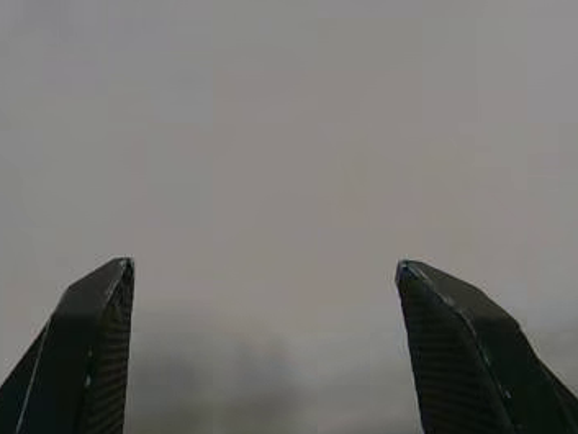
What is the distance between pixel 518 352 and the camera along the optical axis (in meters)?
0.082

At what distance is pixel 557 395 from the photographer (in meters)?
0.078

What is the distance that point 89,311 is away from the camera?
3.28 inches

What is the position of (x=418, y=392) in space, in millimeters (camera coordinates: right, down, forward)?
(20, 27, 108)

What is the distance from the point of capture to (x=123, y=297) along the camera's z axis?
0.101m

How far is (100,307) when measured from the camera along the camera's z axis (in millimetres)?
85

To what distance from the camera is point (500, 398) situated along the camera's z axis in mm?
77

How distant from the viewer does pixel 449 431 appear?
0.300 feet

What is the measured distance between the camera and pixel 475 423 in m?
0.082

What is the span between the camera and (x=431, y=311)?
0.320 ft
